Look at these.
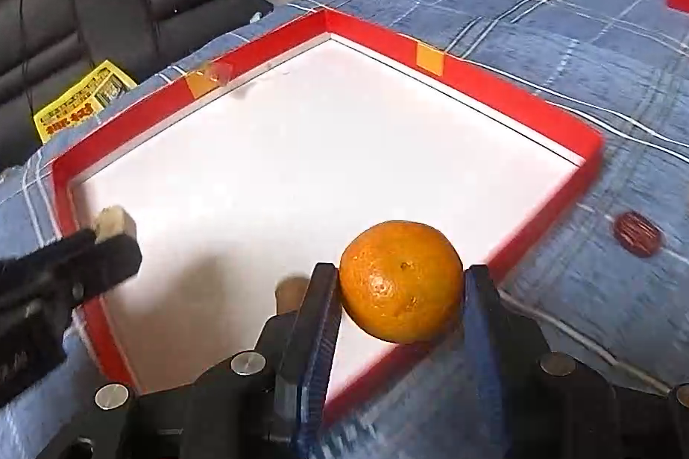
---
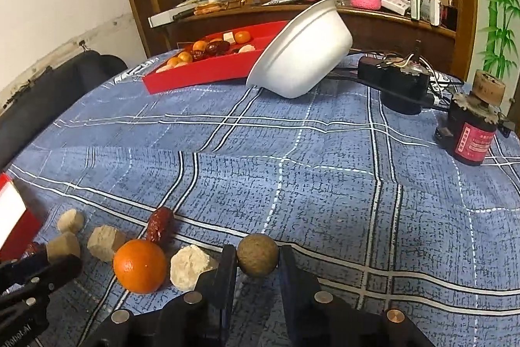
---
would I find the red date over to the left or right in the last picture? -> Left
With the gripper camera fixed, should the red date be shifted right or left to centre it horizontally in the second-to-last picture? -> Left
